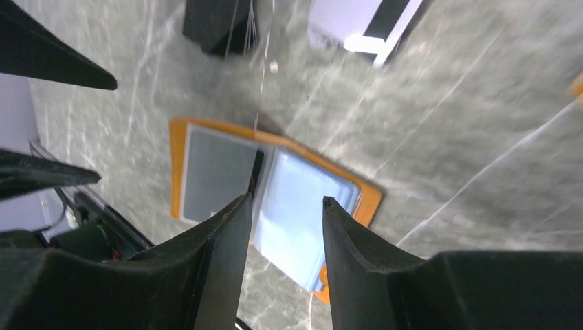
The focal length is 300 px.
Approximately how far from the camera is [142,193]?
14.36 inches

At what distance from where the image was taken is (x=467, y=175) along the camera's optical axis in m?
0.155

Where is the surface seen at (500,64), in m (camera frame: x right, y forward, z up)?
(0.093, 0.136, 0.045)

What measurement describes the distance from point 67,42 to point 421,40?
0.440 m

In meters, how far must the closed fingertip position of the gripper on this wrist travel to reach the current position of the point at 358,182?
0.059

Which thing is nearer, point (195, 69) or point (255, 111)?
point (255, 111)

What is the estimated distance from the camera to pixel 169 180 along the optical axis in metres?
0.322

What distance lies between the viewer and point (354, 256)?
7.3 centimetres

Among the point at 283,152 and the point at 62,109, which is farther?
the point at 62,109

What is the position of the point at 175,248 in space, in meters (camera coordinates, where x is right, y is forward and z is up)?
(-0.032, 0.080, -0.023)

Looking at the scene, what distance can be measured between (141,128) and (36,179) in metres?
0.155

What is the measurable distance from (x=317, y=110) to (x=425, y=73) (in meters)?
0.069

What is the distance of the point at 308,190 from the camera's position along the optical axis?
0.664 ft

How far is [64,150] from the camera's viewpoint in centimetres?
48.5

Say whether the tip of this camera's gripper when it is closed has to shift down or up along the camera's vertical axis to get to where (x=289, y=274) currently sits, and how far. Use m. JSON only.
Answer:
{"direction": "down", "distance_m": 0.067}

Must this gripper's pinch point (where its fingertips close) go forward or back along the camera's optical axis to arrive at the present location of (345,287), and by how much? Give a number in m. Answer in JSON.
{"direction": "back", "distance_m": 0.077}

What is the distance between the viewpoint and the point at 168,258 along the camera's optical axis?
69 mm

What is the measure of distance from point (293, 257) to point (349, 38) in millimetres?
155

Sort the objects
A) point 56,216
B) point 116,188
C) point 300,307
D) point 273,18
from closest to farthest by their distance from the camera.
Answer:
point 273,18 < point 300,307 < point 116,188 < point 56,216

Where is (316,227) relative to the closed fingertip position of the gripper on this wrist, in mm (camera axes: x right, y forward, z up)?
(19, 56, -25)

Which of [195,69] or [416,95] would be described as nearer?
[416,95]

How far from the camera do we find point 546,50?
0.411 ft

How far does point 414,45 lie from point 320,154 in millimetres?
87

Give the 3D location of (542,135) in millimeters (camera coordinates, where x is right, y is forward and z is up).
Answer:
(111, 133, 13)

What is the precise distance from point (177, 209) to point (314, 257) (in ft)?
0.395

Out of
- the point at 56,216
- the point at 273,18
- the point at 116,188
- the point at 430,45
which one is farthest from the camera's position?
the point at 56,216

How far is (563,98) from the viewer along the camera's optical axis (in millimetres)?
126
